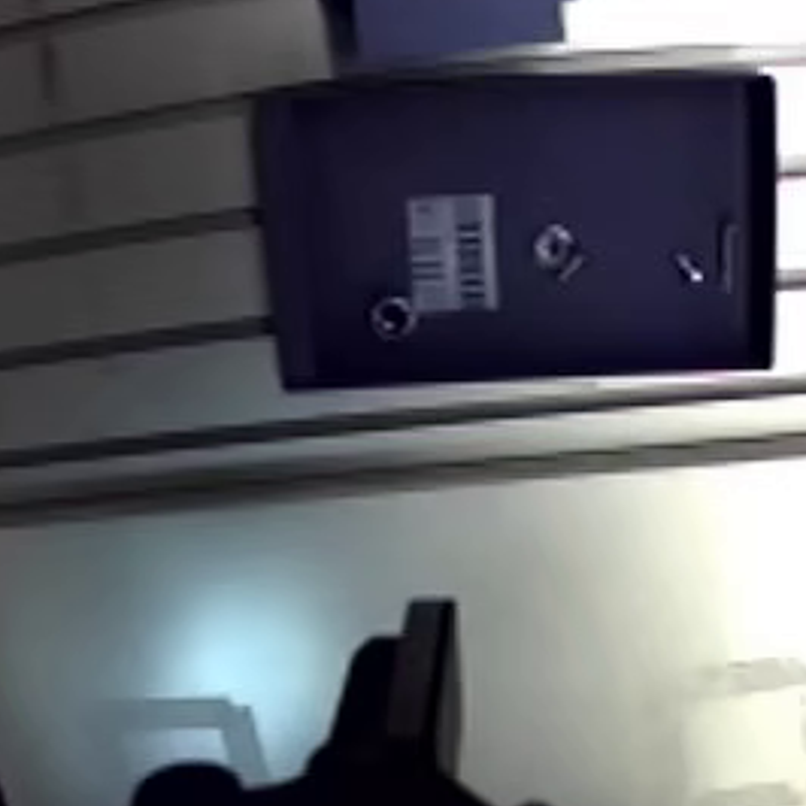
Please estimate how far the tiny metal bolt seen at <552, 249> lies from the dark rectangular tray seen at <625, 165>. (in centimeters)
4.8 centimetres.
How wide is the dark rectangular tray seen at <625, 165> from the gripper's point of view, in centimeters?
12.9 centimetres.
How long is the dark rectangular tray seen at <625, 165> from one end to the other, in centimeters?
21.1 centimetres.
